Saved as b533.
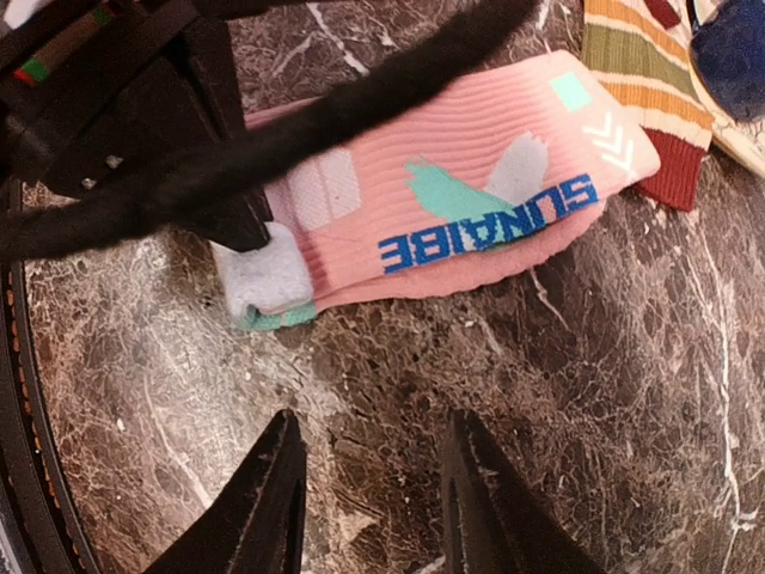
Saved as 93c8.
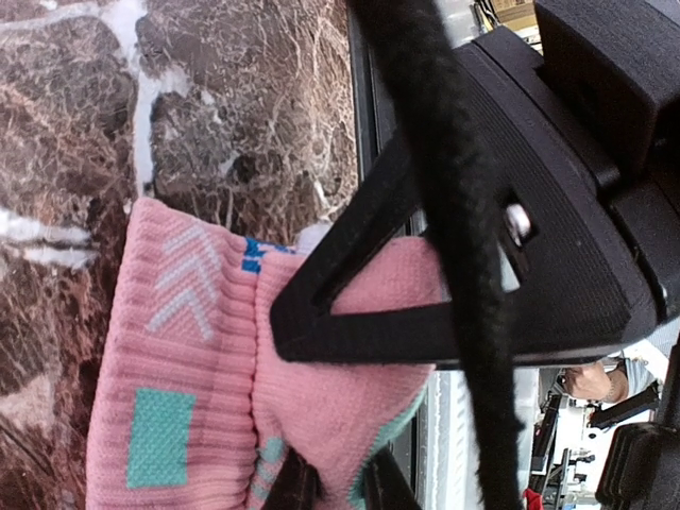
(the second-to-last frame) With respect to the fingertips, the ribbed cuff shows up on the right side of the frame.
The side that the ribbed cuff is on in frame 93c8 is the left.
